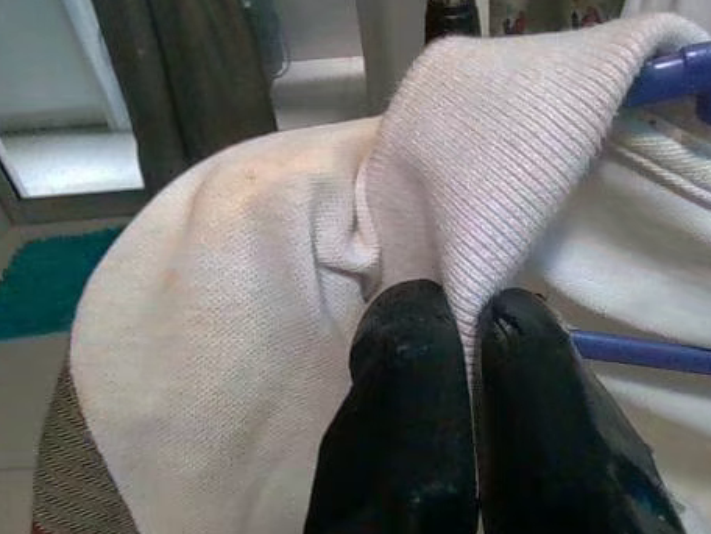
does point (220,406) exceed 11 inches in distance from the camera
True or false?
False
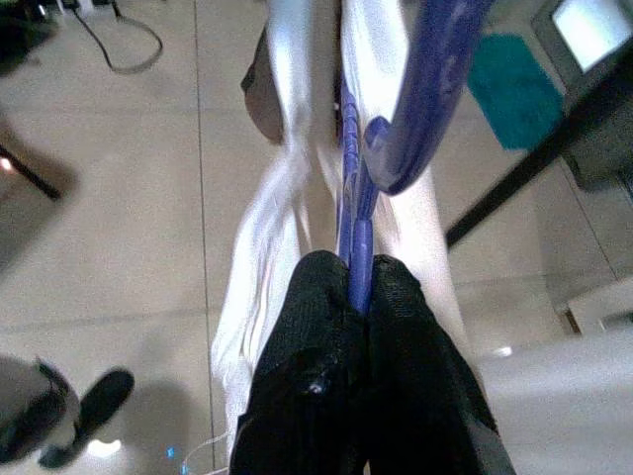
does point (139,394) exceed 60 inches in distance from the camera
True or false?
False
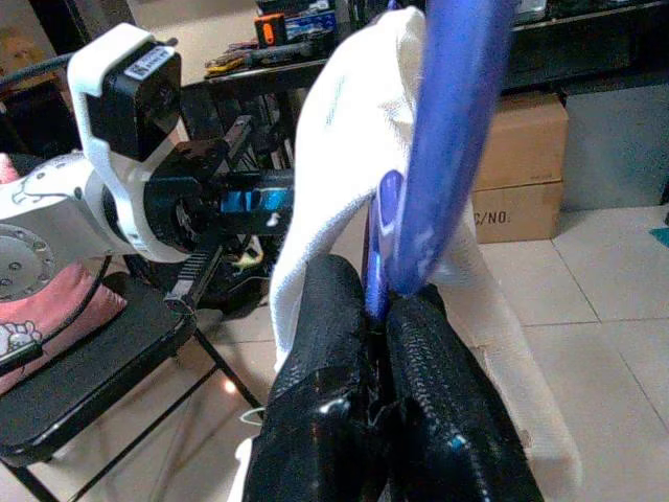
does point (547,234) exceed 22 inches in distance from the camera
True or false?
True
